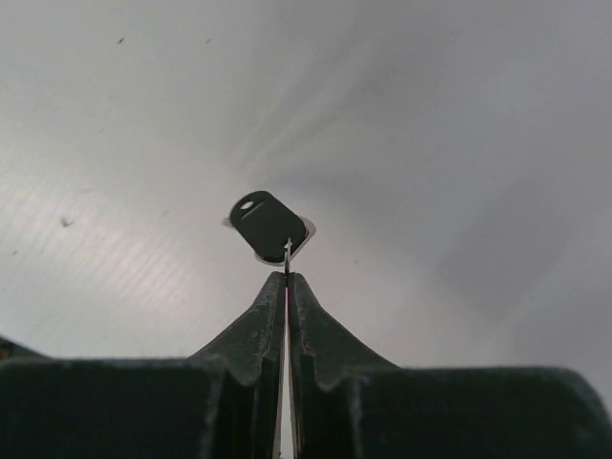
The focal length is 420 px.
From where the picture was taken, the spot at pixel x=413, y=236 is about 0.25 meters away.
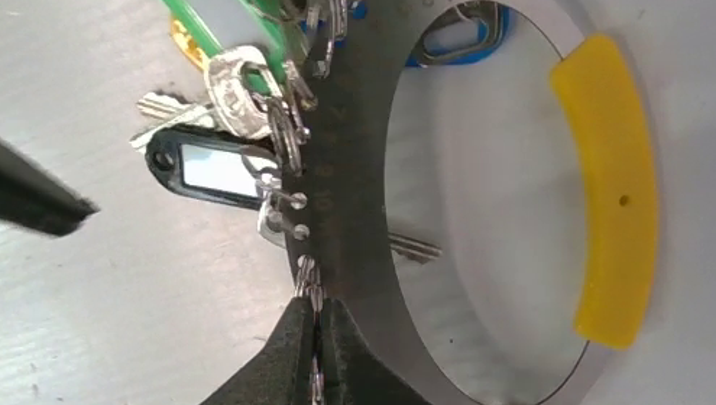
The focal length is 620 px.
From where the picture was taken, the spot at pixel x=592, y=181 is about 0.16 meters away.
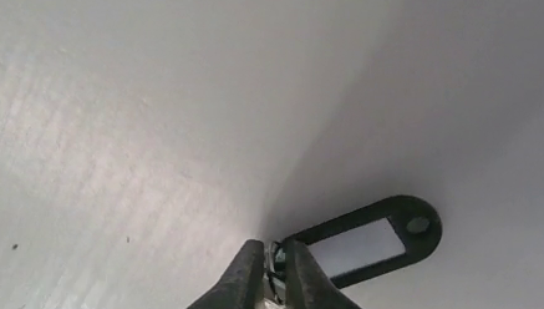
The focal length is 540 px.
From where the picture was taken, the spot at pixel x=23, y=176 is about 0.15 meters away.
